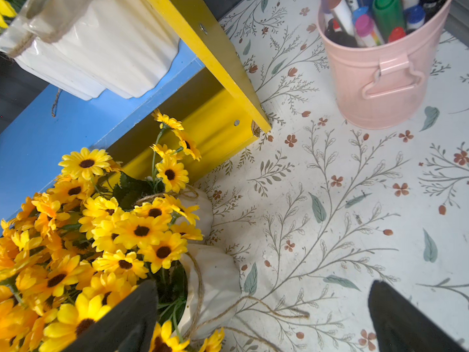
Q1. Must the jaws be moved left so they line up with the blue board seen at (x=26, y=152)? Write 1 for yes and 0 for no.
A1. 1

Q2. remaining end effector advance to the blue board? In inches, please. Answer in a sentence.
A2. The approach depth from the fingertips to the blue board is about 8.5 inches.

Q3. Camera view: the white pot seen at (x=216, y=265) left or right of the gripper? Answer in a sentence.
A3. With the gripper as reference, the white pot seen at (x=216, y=265) sits to the left.

Q4. Depth of the white pot seen at (x=216, y=265) from the viewer? In inches, please. Answer in a sentence.
A4. From the look of it, the white pot seen at (x=216, y=265) is 9.3 inches from the camera.

